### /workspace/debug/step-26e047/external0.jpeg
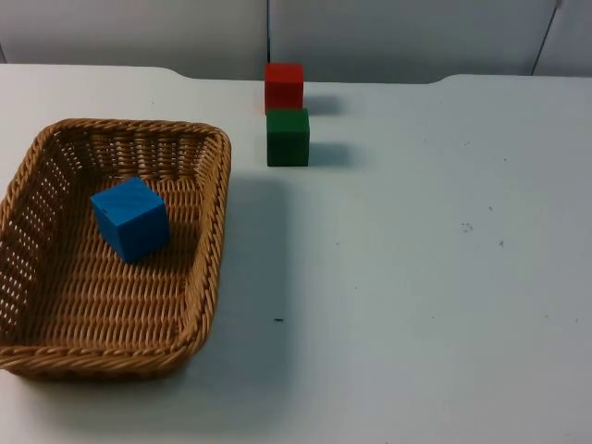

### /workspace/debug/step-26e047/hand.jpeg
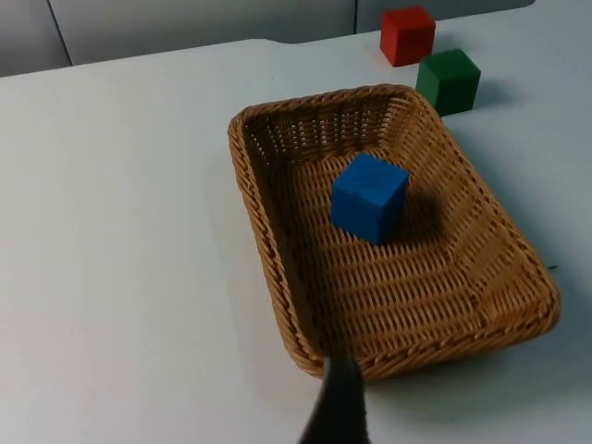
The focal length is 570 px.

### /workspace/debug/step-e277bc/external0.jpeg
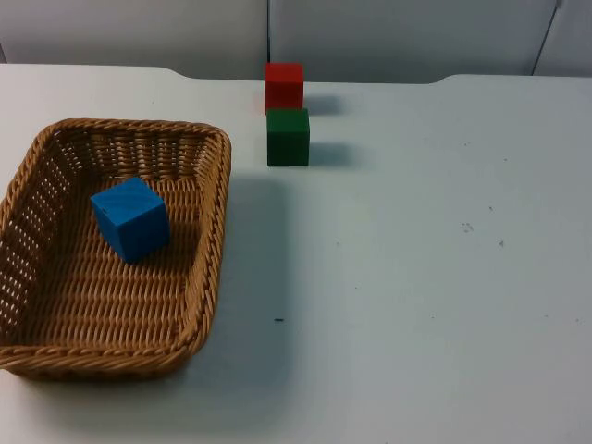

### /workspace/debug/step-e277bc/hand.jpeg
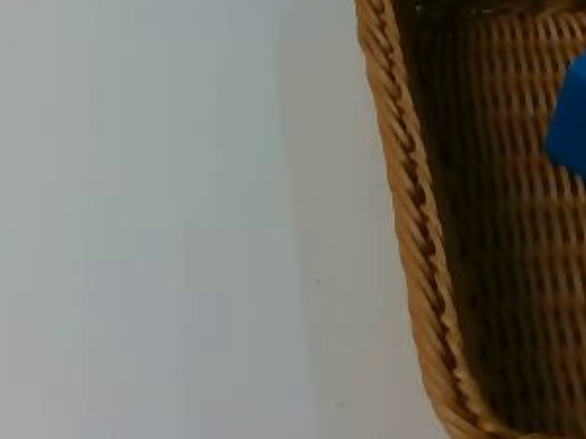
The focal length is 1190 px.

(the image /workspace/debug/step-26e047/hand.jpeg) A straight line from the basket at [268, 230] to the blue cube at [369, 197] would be 0.090 m long.
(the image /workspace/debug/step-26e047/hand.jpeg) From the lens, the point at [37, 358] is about 0.452 m away.
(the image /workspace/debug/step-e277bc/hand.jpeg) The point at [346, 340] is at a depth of 0.471 m.
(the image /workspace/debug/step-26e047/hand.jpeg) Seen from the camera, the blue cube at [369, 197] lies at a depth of 0.474 m.
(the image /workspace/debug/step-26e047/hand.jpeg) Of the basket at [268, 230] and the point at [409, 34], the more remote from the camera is the point at [409, 34].
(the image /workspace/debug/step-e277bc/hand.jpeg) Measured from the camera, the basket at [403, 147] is 0.451 m away.
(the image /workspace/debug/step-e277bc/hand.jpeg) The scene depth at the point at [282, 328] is 0.474 m.
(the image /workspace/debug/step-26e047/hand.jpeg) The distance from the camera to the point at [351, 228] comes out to 0.510 m.
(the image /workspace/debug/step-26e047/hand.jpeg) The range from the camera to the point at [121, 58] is 0.741 m.
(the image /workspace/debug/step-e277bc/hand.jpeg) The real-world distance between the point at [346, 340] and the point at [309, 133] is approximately 0.112 m.
